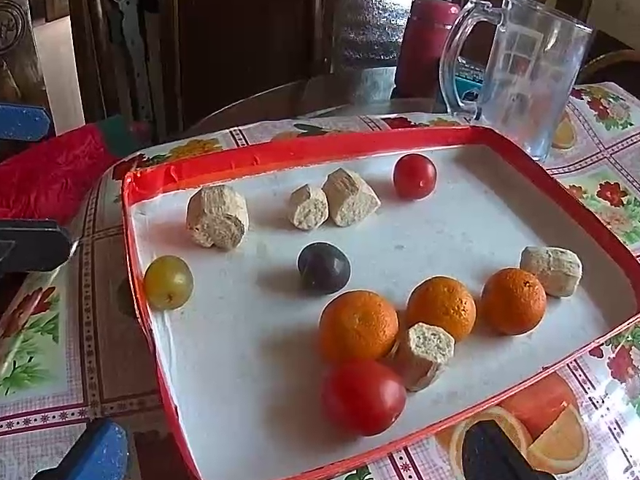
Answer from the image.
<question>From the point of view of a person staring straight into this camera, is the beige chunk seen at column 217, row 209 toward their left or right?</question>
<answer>right</answer>
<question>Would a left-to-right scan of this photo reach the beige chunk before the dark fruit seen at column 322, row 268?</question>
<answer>yes</answer>
